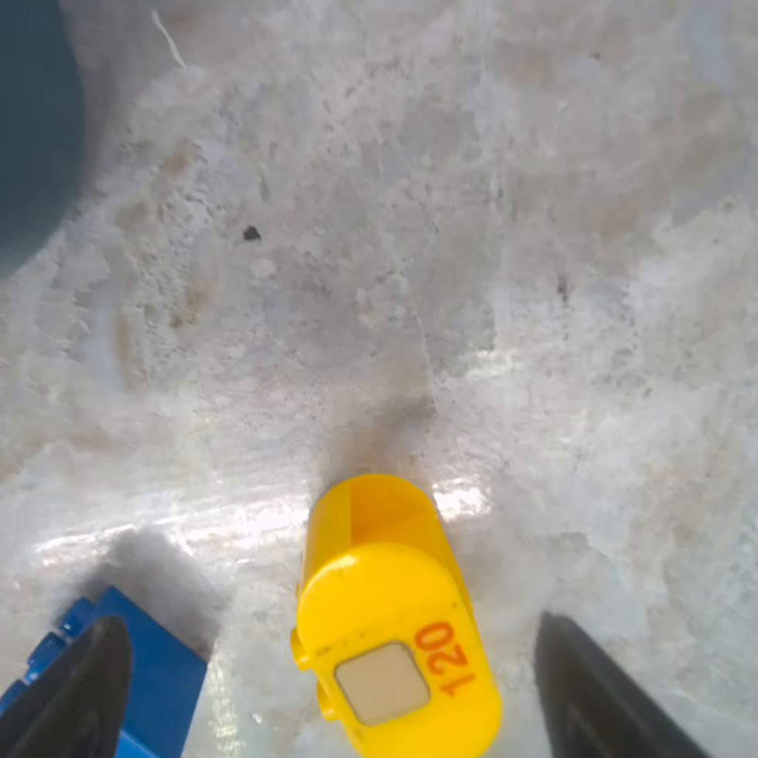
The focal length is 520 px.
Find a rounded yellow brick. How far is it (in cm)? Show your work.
Position in the image: (393, 649)
Edges: (295, 660), (469, 603)
Size in the image = sqrt((469 - 295)^2 + (660 - 603)^2) = 183 px
Physical size: about 4.4 cm
Distance = focal length * physical size / size in the image = 520 * 4.4 / 183 = 12.5 cm
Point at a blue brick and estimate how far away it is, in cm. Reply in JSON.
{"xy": [167, 688], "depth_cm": 14.5}
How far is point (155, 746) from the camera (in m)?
0.132
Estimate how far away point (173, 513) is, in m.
0.149
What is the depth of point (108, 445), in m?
0.144
